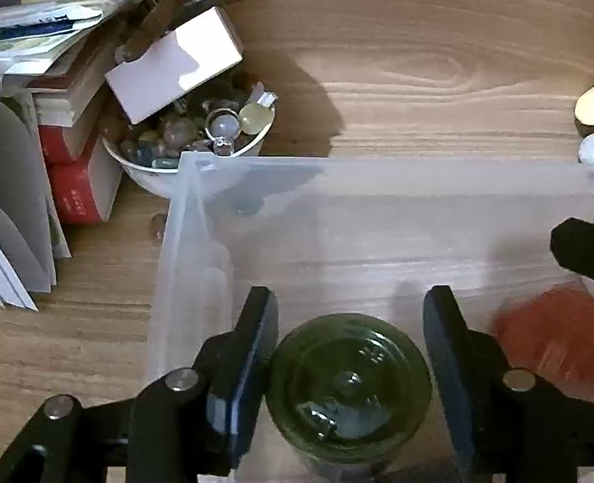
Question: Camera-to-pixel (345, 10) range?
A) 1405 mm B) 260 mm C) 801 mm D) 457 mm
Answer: B)

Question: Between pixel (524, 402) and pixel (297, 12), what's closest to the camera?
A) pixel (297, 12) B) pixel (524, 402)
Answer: B)

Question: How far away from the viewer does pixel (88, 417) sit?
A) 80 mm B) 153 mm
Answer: A)

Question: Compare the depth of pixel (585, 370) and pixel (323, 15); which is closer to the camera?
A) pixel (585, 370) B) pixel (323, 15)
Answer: A)

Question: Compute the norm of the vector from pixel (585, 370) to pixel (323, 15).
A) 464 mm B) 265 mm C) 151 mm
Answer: B)

